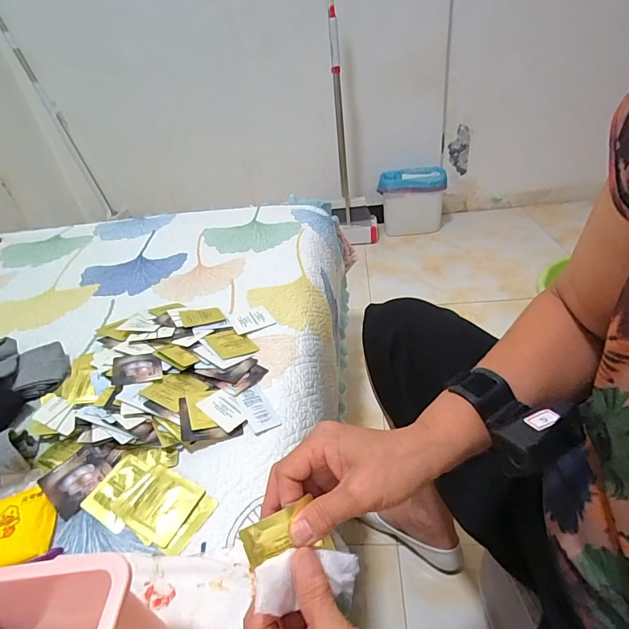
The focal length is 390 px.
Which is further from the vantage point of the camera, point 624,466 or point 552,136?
point 552,136

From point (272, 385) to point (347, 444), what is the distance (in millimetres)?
239

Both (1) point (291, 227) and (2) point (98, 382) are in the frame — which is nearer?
(2) point (98, 382)

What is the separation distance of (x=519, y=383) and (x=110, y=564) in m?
0.318

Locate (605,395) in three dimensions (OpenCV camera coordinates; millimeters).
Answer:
(199, 56, 267)

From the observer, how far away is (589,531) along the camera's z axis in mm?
299

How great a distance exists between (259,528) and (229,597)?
0.285 feet

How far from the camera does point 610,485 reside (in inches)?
10.43

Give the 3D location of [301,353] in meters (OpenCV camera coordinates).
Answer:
(-0.019, 0.057, 0.565)

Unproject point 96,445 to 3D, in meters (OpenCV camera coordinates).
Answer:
(-0.247, 0.149, 0.441)

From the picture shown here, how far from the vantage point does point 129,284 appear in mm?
765

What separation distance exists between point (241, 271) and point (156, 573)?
1.707 feet

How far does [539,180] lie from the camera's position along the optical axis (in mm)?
1839

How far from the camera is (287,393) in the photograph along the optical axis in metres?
0.501

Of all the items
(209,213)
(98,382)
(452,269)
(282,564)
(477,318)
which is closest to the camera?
(282,564)

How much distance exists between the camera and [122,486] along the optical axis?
40.7 cm

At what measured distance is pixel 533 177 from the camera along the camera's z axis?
1838 mm

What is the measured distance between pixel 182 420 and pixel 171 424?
0.012 m

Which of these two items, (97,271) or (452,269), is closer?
(97,271)

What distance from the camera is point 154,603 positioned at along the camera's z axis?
31.1 centimetres

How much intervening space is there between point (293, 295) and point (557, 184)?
5.734ft

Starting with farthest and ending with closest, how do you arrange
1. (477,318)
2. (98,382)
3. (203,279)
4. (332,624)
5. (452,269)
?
(452,269), (477,318), (203,279), (98,382), (332,624)

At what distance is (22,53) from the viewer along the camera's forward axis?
1603mm
